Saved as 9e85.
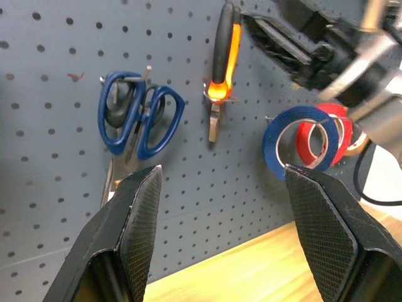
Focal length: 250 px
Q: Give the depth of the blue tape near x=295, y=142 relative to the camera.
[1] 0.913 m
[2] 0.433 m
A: 2
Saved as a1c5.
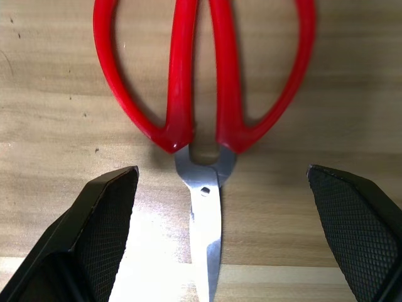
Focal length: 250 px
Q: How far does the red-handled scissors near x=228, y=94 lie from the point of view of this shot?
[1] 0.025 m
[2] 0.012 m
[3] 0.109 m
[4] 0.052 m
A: 3
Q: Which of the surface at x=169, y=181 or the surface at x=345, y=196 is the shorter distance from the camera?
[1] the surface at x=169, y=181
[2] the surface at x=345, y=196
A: 2
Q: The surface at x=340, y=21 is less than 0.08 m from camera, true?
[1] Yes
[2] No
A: 2
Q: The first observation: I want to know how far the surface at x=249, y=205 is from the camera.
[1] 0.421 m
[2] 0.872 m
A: 1
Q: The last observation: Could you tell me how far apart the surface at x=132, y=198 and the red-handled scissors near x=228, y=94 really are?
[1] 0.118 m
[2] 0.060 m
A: 2
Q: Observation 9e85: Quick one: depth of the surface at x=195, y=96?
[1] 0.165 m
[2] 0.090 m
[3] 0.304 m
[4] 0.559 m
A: 3
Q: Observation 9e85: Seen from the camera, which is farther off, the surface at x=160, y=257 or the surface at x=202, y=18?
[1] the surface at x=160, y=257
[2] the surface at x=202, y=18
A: 1
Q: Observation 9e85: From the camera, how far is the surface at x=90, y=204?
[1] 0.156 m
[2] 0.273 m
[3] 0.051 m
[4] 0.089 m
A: 2
